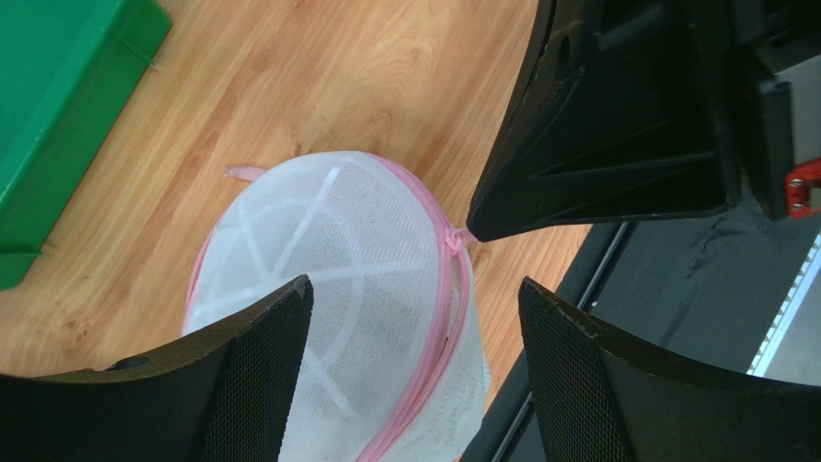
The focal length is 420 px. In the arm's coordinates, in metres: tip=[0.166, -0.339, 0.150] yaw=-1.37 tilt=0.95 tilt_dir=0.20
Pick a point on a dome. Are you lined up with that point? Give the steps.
Dome: at (414, 289)
Where the gripper would land, going straight down: (414, 285)
Error right in the image ≈ 0.000 m
Error up in the image ≈ -0.002 m
Image right, in the arm's axes = (cos(yaw), sin(yaw)) = (cos(-1.37), sin(-1.37)) = (0.199, -0.980)
Image up, in the arm's axes = (-sin(yaw), cos(yaw)) = (0.980, 0.199)
Move = error right × image right + error up × image up = 0.000 × (0.199, -0.980) + (-0.002) × (0.980, 0.199) = (-0.002, 0.000) m
New position = tip + move = (0.166, -0.339) + (-0.002, 0.000) = (0.164, -0.339) m
Length of the move = √((-0.002)² + 0.000²) = 0.002 m
Lined up (within 0.02 m)? 0.002 < 0.02, so yes
